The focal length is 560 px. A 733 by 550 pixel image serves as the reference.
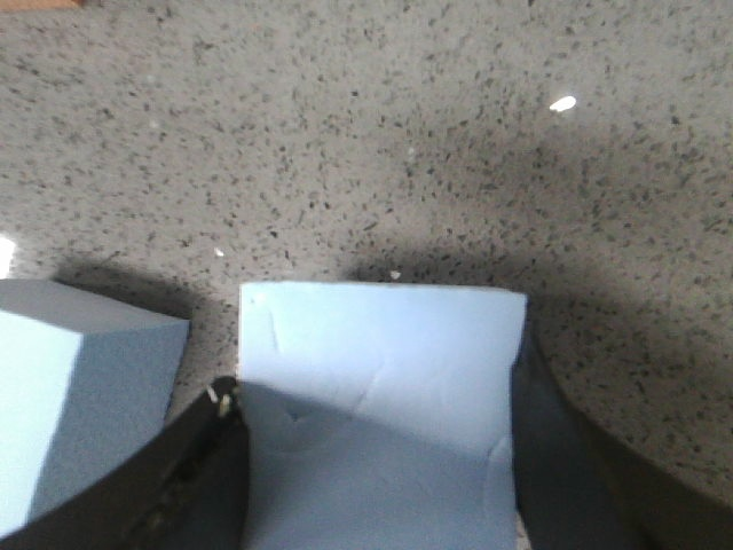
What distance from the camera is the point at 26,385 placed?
0.482 feet

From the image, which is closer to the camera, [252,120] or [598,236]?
[598,236]

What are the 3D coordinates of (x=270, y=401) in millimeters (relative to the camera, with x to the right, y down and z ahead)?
(-19, 29, 115)

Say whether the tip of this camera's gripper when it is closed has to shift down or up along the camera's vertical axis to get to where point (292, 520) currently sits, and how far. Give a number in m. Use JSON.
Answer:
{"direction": "down", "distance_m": 0.020}

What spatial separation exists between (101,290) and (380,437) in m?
0.140

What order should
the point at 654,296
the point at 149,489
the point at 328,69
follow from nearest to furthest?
the point at 149,489 < the point at 654,296 < the point at 328,69

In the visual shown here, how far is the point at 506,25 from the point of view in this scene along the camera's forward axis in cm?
19.1

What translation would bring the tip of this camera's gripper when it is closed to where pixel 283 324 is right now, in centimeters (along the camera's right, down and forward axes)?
(-1.9, -1.9, 0.0)

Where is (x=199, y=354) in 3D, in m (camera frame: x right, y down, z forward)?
(-0.058, 0.033, 0.202)

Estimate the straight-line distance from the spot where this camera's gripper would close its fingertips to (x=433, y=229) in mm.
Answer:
88

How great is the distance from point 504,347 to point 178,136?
148 mm

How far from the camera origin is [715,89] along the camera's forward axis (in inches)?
7.02

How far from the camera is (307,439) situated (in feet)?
0.377

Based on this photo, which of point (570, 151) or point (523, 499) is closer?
point (523, 499)

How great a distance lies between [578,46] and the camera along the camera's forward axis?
186 mm

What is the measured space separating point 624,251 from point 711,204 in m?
0.029

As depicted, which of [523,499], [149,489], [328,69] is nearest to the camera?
[149,489]

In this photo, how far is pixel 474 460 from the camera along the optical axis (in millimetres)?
113

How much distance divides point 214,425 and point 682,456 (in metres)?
0.148

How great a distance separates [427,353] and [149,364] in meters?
0.107

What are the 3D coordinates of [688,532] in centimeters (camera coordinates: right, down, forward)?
(3.5, 2.9, 6.2)

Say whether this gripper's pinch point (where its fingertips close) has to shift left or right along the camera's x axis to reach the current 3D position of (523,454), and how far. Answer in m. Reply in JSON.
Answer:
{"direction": "right", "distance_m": 0.026}

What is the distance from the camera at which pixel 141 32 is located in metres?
0.213

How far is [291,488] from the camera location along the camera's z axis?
11.4 cm

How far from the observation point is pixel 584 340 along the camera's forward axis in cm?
18.0

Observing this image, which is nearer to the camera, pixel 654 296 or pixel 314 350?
pixel 314 350

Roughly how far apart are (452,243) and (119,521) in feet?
0.458
